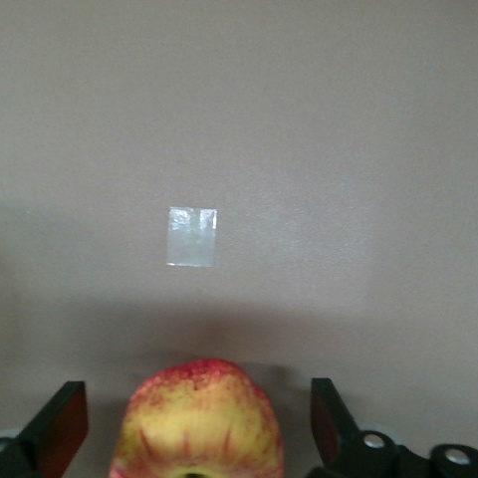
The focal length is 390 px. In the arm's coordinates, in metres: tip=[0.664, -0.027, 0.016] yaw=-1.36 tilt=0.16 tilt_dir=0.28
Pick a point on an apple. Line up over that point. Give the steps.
Apple: at (199, 419)
Where the gripper would land: (200, 389)
Error right in the picture ≈ 0.001 m
Error up in the picture ≈ -0.005 m
Picture right, in the arm's axes = (cos(yaw), sin(yaw)) = (cos(-1.36), sin(-1.36)) = (0.209, -0.978)
Picture up, in the arm's axes = (-sin(yaw), cos(yaw)) = (0.978, 0.209)
Move = error right × picture right + error up × picture up = 0.001 × (0.209, -0.978) + (-0.005) × (0.978, 0.209) = (-0.005, -0.002) m
Goal = tip + move = (0.664, -0.027) + (-0.005, -0.002) = (0.659, -0.029) m
Distance to move = √((-0.005)² + (-0.002)²) = 0.005 m
Lined up before the move (within 0.02 m)? 0.005 < 0.02, so yes
